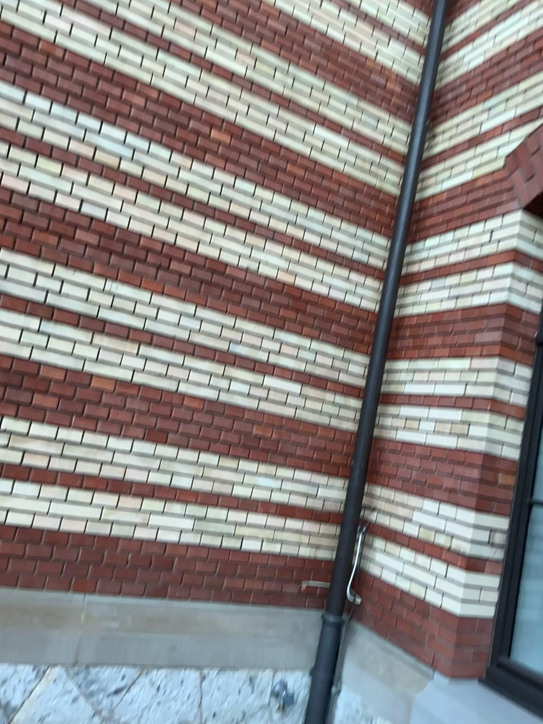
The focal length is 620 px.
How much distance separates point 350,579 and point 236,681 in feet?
2.76

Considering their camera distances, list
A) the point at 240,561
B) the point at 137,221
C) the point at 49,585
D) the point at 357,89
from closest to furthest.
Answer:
the point at 49,585
the point at 137,221
the point at 240,561
the point at 357,89

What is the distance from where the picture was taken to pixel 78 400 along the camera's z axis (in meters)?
3.11

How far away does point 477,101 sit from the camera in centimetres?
373

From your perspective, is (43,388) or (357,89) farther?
(357,89)

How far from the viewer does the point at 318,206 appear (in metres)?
3.81

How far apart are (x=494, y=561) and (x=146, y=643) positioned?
178cm

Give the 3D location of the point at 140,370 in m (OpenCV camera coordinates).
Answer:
(-0.69, 0.05, 3.26)

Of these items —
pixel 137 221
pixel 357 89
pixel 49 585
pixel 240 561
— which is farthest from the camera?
pixel 357 89

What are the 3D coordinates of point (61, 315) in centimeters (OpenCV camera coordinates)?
(-105, -23, 308)

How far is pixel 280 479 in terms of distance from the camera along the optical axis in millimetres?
3624

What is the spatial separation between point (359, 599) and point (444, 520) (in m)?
0.77

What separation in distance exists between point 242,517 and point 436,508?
1.06 metres

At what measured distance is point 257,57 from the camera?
364 centimetres

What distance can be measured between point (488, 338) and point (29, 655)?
8.96 feet

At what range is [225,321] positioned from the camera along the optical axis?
3.49 meters

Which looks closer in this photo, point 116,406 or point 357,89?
point 116,406

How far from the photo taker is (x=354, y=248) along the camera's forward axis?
3906 mm

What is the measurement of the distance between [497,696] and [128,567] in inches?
73.7

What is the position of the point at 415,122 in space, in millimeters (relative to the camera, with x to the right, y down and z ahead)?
(954, -1588, 4079)

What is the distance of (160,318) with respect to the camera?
10.9ft

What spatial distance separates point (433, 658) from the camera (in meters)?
3.06

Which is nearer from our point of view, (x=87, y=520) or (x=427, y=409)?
(x=87, y=520)
